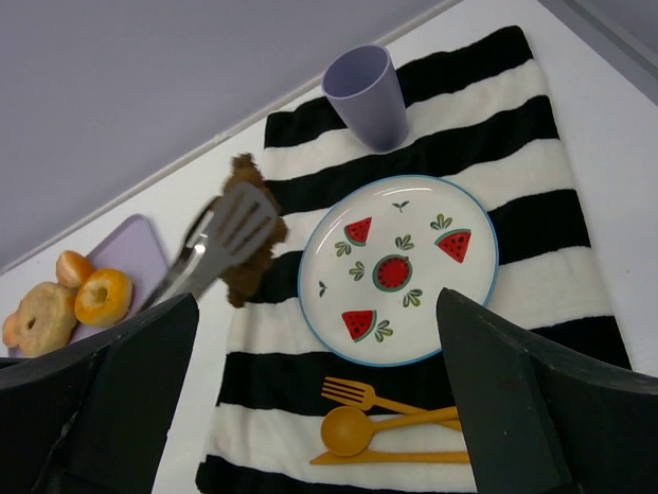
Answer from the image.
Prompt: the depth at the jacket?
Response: Jacket not found

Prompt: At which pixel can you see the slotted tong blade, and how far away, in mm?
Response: (238, 230), 307 mm

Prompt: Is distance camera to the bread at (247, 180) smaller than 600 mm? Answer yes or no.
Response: Yes

